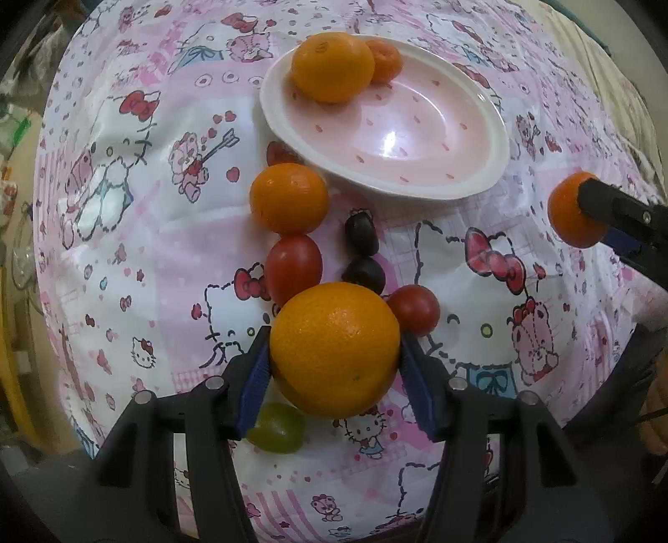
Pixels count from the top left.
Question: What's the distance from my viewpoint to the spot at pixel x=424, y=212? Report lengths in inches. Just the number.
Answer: 6.4

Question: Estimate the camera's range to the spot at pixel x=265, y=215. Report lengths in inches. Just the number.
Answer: 4.9

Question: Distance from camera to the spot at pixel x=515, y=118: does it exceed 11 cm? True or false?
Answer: true

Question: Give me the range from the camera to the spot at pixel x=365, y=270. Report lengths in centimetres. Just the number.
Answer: 13.7

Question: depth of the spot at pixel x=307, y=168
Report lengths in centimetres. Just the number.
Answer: 12.9

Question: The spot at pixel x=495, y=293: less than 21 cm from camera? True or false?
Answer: true

